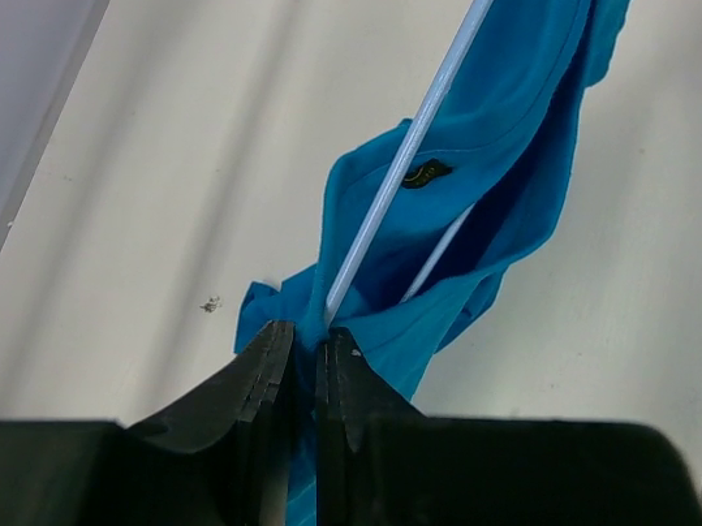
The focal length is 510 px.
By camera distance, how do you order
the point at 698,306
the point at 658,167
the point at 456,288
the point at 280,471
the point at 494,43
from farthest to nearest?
the point at 658,167
the point at 698,306
the point at 456,288
the point at 494,43
the point at 280,471

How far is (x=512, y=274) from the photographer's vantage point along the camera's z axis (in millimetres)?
463

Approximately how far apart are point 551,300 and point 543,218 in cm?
27.6

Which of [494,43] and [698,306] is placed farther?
[698,306]

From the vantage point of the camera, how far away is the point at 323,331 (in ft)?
0.435

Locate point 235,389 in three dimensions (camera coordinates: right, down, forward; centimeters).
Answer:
(-2.1, 2.3, 9.1)

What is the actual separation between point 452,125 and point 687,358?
1.233 ft

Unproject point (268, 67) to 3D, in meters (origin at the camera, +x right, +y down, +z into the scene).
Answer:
(-0.089, -0.212, 0.551)

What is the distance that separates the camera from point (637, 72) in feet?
1.619

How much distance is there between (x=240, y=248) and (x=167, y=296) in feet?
0.290

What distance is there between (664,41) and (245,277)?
45.7cm

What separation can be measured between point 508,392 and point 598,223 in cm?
17.1

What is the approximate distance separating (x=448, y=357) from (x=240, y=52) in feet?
1.291

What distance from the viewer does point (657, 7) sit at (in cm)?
50.6

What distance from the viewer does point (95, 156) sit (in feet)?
1.821

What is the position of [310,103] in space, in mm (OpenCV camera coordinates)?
(-42, -166, 533)

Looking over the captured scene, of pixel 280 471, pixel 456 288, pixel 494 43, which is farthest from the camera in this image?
pixel 456 288

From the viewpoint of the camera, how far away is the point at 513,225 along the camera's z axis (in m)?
0.207

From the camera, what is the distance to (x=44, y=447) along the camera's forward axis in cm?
3.1

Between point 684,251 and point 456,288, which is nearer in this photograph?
point 456,288

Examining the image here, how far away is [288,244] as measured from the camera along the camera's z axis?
498mm

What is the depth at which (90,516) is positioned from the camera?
0.032 metres
